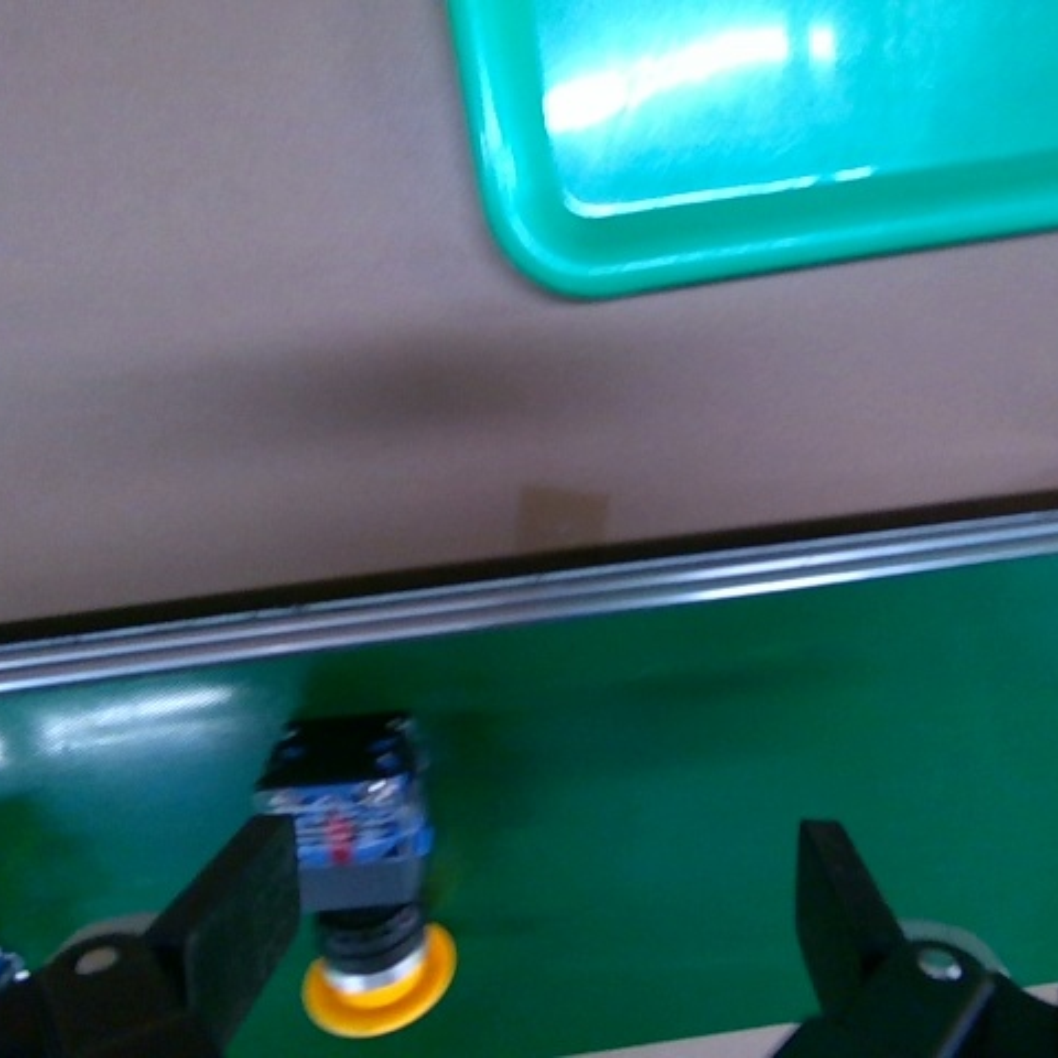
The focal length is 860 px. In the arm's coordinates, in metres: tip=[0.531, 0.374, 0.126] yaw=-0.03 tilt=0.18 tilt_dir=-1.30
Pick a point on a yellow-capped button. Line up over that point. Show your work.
Yellow-capped button: pixel (362, 873)
Where the gripper would land: (554, 691)
Error right in the image ≈ -0.048 m
Error up in the image ≈ -0.035 m
Image right, in the arm's axes = (cos(yaw), sin(yaw)) = (cos(-0.03), sin(-0.03)) = (1.000, -0.030)
Image up, in the arm's axes = (-sin(yaw), cos(yaw)) = (0.030, 1.000)
Move = error right × image right + error up × image up = -0.048 × (1.000, -0.030) + (-0.035) × (0.030, 1.000) = (-0.049, -0.034) m
New position = tip + move = (0.531, 0.374) + (-0.049, -0.034) = (0.482, 0.340) m
Length of the move = √((-0.049)² + (-0.034)²) = 0.060 m
Lined up to begin with (within 0.02 m)? 0.060 ≥ 0.02, so no
